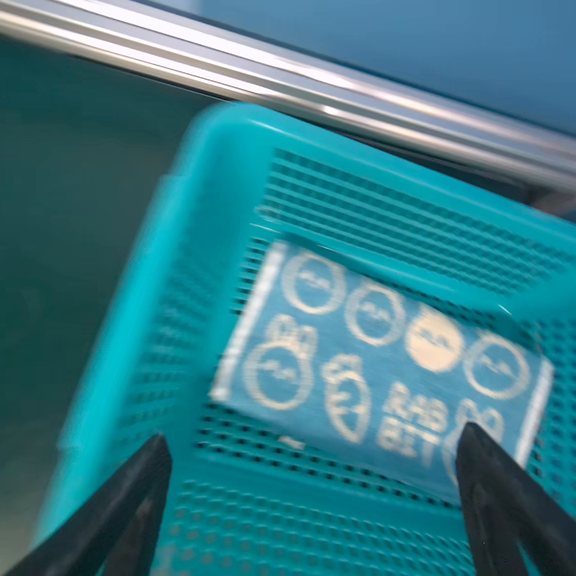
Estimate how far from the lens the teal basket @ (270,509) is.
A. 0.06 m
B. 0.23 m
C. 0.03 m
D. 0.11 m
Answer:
B
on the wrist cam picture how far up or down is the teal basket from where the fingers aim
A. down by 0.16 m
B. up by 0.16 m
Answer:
A
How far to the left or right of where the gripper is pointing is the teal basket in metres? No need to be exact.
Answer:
Left by 0.02 m
